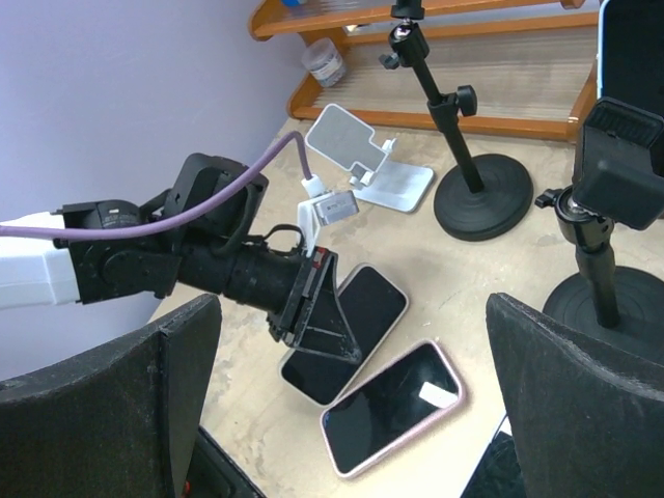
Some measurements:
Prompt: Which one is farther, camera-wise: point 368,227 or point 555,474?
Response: point 368,227

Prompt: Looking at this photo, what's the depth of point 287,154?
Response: about 77.9 cm

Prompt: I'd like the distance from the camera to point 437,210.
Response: about 52.3 cm

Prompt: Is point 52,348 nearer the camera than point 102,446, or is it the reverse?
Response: point 102,446

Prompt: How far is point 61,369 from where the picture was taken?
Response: about 8.9 cm

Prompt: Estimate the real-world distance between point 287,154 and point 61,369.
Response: about 71.5 cm

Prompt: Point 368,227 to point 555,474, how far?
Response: about 49.8 cm

